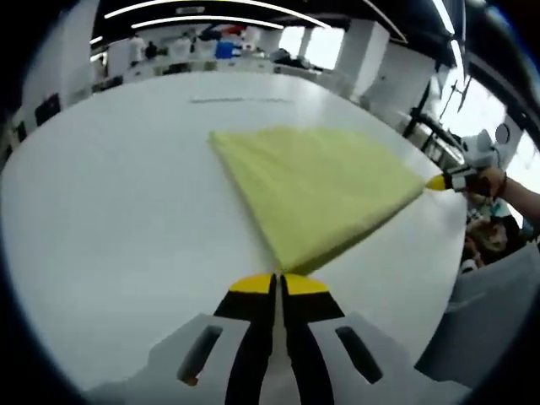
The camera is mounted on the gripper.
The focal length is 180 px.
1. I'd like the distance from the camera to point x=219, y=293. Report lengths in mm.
Around 107 millimetres.
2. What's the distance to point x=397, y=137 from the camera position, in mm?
Looks like 519 millimetres.
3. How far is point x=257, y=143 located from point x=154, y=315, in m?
The distance is about 0.230 metres.
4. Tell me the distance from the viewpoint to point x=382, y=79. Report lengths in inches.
Depth: 136.0 inches.
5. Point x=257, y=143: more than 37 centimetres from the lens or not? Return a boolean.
False
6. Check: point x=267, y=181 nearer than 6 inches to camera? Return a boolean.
False
